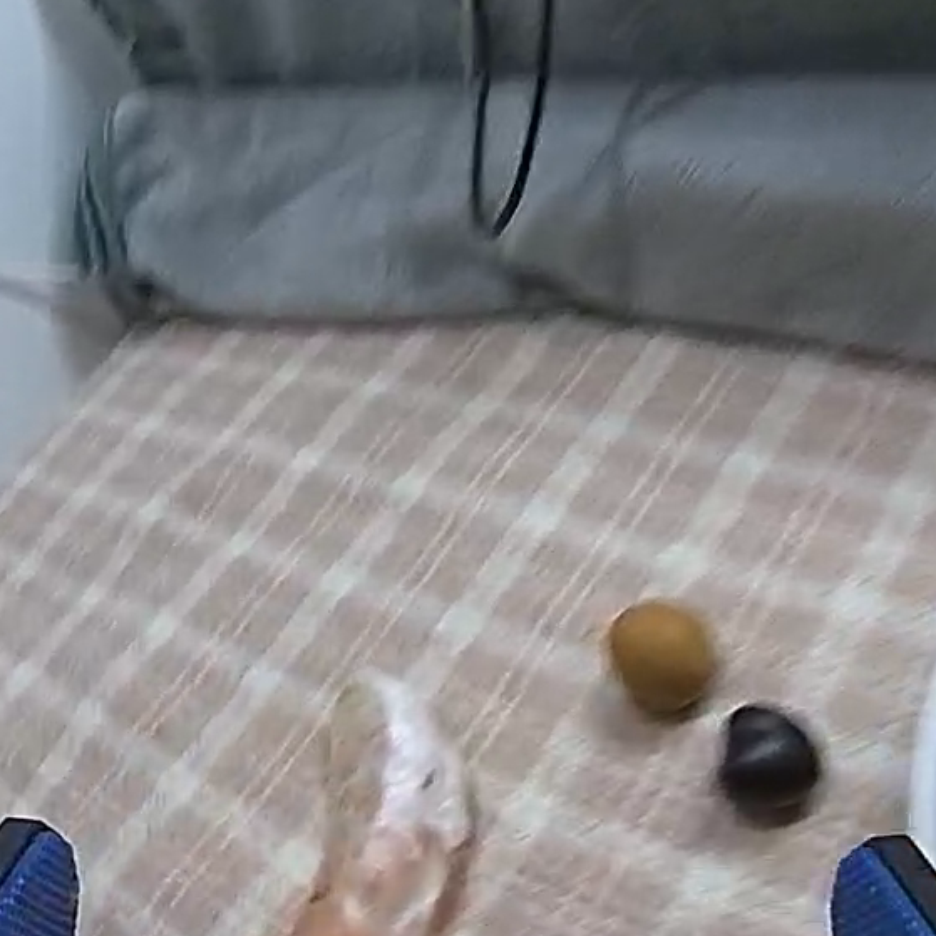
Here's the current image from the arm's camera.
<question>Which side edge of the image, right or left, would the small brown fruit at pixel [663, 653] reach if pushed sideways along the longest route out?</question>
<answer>left</answer>
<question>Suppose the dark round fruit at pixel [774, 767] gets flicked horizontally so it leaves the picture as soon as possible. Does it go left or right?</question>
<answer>right</answer>
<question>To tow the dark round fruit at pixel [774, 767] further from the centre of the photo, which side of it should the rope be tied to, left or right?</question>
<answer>right</answer>
